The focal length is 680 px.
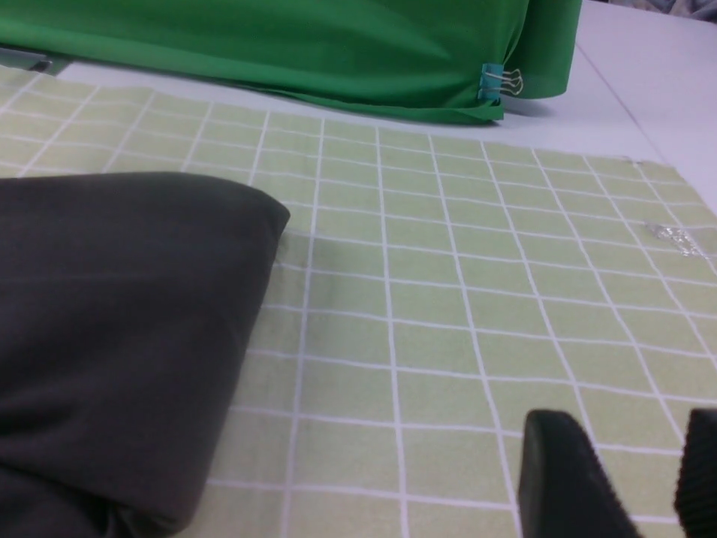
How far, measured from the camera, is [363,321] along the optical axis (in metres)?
0.385

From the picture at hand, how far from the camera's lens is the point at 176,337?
0.297 meters

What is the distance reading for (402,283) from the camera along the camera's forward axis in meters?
0.421

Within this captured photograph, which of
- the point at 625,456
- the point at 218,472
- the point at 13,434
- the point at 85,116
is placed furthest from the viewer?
the point at 85,116

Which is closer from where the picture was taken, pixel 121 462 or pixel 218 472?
pixel 121 462

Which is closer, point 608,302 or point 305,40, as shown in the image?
point 608,302

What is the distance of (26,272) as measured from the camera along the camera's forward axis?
1.001 ft

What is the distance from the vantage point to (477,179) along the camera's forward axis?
0.560m

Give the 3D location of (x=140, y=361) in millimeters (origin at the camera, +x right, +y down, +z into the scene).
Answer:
(-89, 38, 282)

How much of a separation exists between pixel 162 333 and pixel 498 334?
19.2cm

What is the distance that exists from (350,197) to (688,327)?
24.5 cm

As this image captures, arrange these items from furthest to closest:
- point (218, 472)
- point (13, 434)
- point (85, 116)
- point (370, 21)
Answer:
point (370, 21) > point (85, 116) > point (218, 472) > point (13, 434)

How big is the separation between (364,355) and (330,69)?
365 millimetres

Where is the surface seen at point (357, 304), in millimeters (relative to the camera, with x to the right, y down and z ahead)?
(0, 21, 397)

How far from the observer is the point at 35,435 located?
0.831ft

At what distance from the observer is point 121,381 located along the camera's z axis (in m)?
0.273

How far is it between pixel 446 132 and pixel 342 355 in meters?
0.338

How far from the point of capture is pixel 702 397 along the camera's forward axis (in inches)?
14.48

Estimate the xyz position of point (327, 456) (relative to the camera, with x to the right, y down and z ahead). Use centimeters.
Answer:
(-1.4, 8.3, 30.2)

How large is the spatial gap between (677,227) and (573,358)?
22.0 cm

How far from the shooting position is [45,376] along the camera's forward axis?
0.865 ft

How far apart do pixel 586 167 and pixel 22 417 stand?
509mm

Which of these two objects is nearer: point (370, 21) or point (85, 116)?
point (85, 116)
